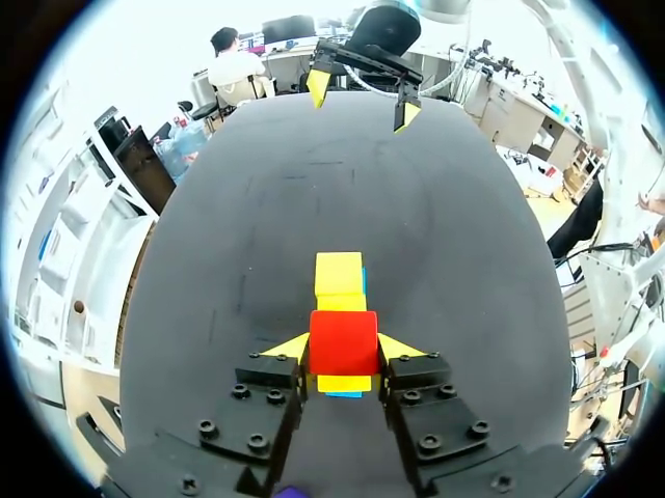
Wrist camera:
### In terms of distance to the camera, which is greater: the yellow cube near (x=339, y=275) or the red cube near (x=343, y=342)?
The yellow cube, I'd say.

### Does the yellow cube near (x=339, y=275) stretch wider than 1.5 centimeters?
yes

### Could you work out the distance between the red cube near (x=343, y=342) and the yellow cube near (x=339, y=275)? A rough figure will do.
Roughly 5 centimeters.

